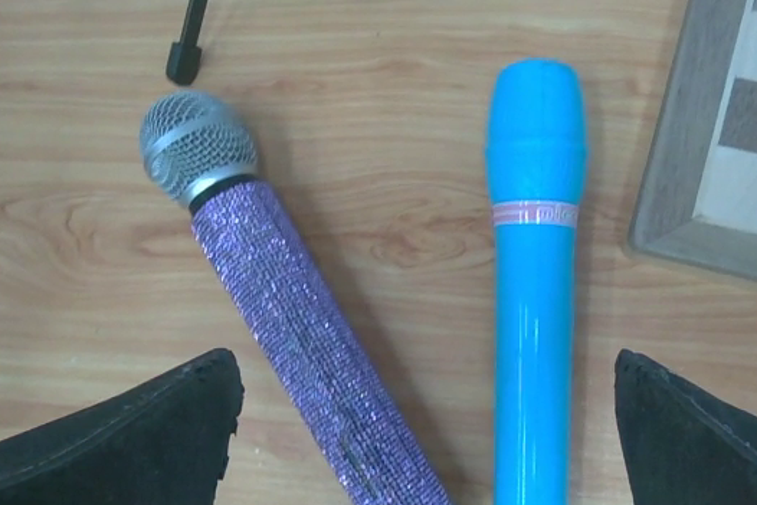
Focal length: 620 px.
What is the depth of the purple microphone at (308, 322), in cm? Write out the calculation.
Actual span: about 3.7 cm
Endpoints: (264, 350), (337, 305)
Span in pixels = sqrt((337 - 264)^2 + (350 - 305)^2) = 86 px
Depth = focal length * actual span / span in pixels = 620 * 3.7 / 86 = 26.7 cm
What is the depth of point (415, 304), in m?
0.298
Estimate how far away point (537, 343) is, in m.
0.256
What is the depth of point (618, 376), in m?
0.142
